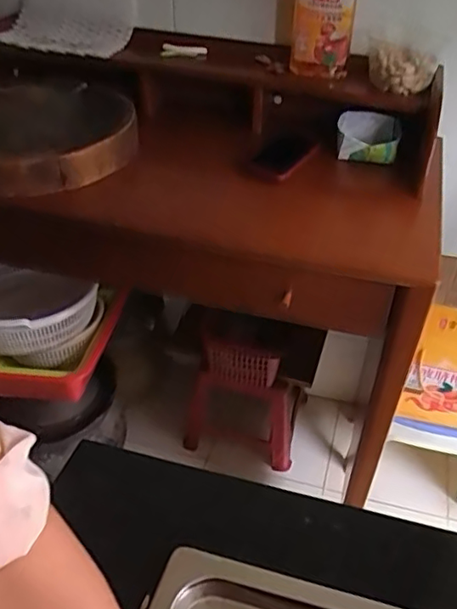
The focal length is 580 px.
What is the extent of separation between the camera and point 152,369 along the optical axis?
1425mm

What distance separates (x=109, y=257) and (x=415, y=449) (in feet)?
2.94

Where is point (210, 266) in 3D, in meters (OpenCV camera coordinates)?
(-0.025, -0.055, 0.850)

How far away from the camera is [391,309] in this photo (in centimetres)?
79.7

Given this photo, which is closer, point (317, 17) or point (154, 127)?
point (317, 17)

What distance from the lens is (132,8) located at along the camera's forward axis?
1137 mm

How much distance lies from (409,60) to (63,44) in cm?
64.8

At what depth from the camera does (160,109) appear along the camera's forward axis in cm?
109.3

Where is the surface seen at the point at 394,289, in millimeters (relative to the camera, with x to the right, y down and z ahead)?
(224, -20, 769)

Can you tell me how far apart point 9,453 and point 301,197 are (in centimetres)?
80.6

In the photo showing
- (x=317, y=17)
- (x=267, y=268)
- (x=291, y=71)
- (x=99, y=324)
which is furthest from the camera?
(x=99, y=324)

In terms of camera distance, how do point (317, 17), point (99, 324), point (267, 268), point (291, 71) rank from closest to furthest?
point (267, 268), point (317, 17), point (291, 71), point (99, 324)

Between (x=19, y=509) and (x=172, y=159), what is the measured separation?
2.731 ft

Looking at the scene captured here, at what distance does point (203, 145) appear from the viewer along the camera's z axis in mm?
1065

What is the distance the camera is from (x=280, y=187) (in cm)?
103.5

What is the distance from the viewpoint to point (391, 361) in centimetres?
86.0

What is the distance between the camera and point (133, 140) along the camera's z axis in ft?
3.33

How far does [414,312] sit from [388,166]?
340mm

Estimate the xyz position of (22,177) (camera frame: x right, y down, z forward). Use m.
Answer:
(-0.298, -0.185, 0.872)

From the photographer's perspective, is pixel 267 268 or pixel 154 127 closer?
pixel 267 268

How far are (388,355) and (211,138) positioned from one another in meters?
0.51

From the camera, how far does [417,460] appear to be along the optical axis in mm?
1390

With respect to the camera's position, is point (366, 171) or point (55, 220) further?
point (366, 171)
